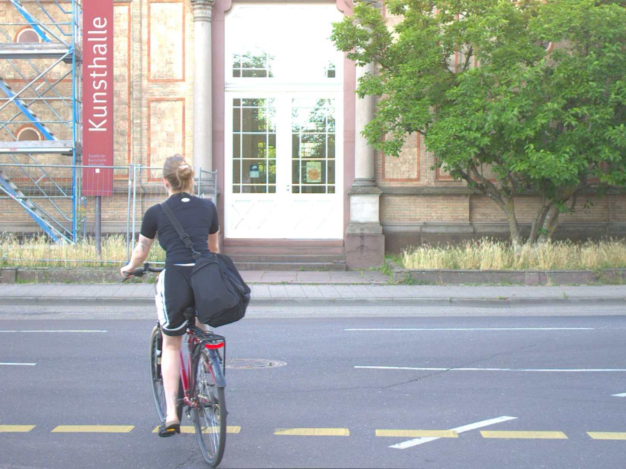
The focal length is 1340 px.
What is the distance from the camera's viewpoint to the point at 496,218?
29601 mm

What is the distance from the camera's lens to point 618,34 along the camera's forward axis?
79.4 feet

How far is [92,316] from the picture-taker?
1938 cm

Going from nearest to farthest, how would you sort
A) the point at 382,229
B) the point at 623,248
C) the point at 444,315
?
the point at 444,315 → the point at 623,248 → the point at 382,229

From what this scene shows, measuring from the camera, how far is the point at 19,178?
29.2m

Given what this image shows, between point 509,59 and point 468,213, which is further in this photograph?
point 468,213

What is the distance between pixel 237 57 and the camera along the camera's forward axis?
29908mm

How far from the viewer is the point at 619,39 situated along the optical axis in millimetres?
24214

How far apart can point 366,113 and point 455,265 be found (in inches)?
204

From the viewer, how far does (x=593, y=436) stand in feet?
29.3

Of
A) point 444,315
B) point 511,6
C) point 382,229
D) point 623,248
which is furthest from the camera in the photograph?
point 382,229

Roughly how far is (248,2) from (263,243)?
5.37 m

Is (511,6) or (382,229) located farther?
(382,229)

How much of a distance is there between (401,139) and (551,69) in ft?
11.9

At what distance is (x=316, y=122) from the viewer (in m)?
30.0

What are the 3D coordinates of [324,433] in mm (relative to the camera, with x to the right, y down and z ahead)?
(78, 1313, 8893)

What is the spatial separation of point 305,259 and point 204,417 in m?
20.7

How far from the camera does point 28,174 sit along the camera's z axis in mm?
29627

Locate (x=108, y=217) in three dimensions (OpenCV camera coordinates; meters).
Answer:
(-4.00, -0.33, 26.24)

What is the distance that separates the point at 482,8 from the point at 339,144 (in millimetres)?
5488

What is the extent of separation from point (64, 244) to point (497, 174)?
31.3 ft

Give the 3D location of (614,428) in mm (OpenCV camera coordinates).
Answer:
(2049, 1317, 9149)

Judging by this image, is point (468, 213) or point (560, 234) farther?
point (468, 213)
